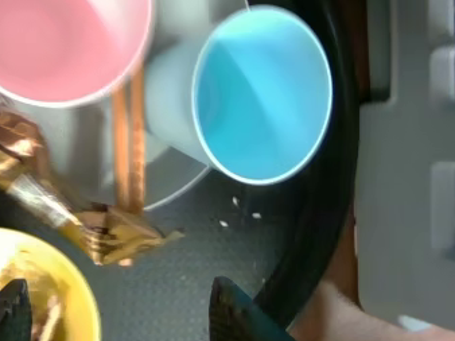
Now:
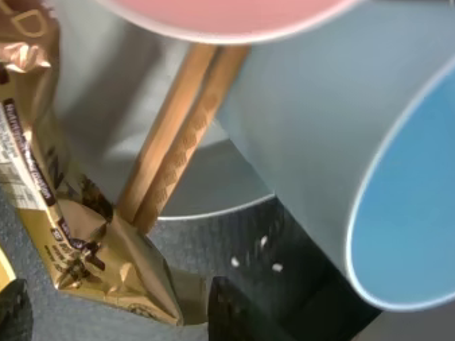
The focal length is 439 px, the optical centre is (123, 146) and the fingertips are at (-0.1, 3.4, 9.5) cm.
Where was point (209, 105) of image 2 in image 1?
[137, 128]
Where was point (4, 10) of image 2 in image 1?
[6, 128]
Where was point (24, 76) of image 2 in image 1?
[31, 156]
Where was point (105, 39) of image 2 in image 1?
[68, 123]
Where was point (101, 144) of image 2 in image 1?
[95, 182]
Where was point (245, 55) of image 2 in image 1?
[142, 89]
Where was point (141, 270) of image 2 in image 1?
[133, 226]
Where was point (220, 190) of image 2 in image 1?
[181, 178]
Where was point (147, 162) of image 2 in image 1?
[119, 176]
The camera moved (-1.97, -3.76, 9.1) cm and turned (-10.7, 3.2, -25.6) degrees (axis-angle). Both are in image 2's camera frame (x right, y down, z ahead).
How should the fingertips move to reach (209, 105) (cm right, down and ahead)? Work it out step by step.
Match in image 1: (137, 128)
Lens distortion: small
Corrected for the turn = (137, 128) rotated by (10.7, -3.2, 25.6) degrees = (138, 50)
Disparity in x = 138 - 209 = -71 px
Pixels from centre = 138 - 123 = 15 px
Depth = (focal length · move right - pixels from centre · move ahead) / disparity = (439 · (-1.97) - 15 · 9.1) / (-71) = (-864.83 - 136.5) / (-71) = -1001.33 / (-71) = 14.1 cm
Right of the camera = (x - centre x) · depth / focal length = (209 - 123) · 14.1 / 439 = 2.8 cm
Down from the camera = (y - centre y) · depth / focal length = (105 - 146) · 14.1 / 439 = -1.3 cm
From the fingertips = (right, down, depth) - fingertips = (2.8, -1.3, 14.1) - (-0.1, 3.4, 9.5) = (2.9, -4.7, 4.6) cm
Between the fingers? no
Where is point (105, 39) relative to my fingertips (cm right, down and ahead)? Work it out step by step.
Match in image 1: (68, 123)
Lens distortion: small
Corrected for the turn = (68, 123) rotated by (10.7, -3.2, 25.6) degrees = (76, 13)
Disparity in x = 76 - 105 = -29 px
Pixels from centre = 76 - 123 = -47 px
Depth = (focal length · move right - pixels from centre · move ahead) / disparity = (439 · (-1.97) - (-47) · 9.1) / (-29) = (-864.83 - (-427.7)) / (-29) = -437.13 / (-29) = 15.1 cm
Right of the camera = (x - centre x) · depth / focal length = (105 - 123) · 15.1 / 439 = -0.6 cm
Down from the camera = (y - centre y) · depth / focal length = (39 - 146) · 15.1 / 439 = -3.7 cm
From the fingertips = (right, down, depth) - fingertips = (-0.6, -3.7, 15.1) - (-0.1, 3.4, 9.5) = (-0.5, -7.1, 5.6) cm
Between the fingers? no
